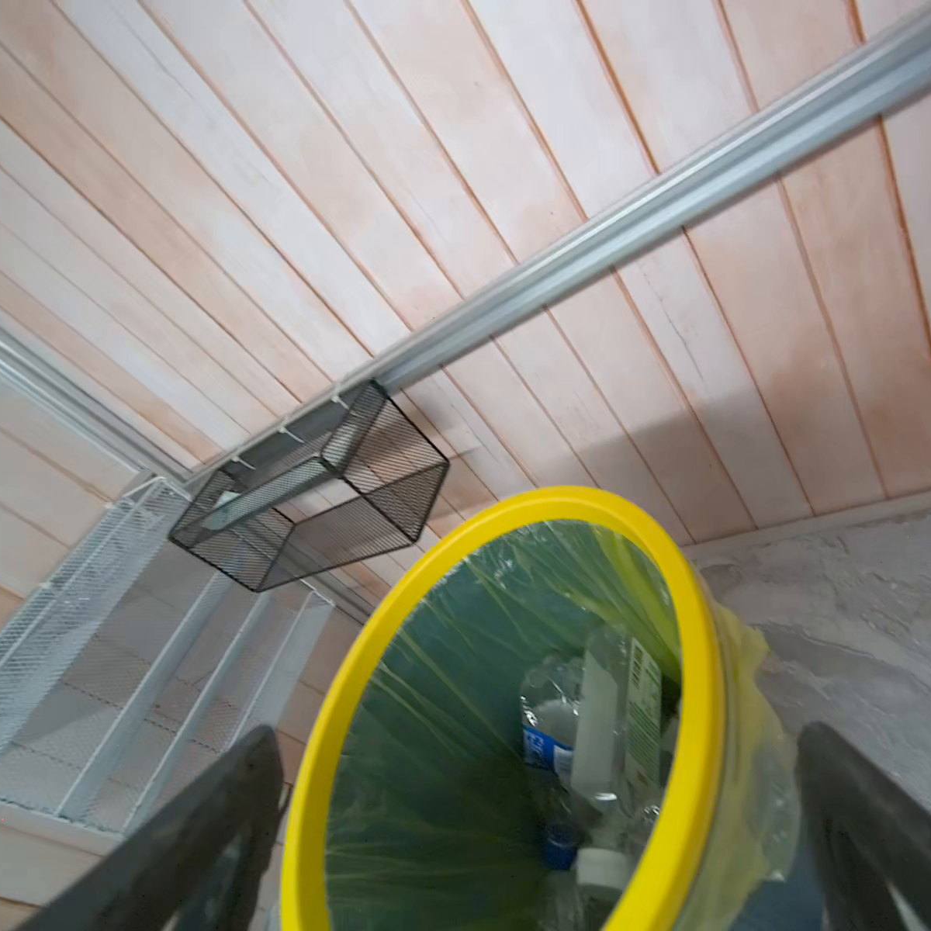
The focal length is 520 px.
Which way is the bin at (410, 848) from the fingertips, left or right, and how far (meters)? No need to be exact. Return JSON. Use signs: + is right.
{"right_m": -0.08}
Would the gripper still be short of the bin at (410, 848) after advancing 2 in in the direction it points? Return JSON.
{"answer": true}
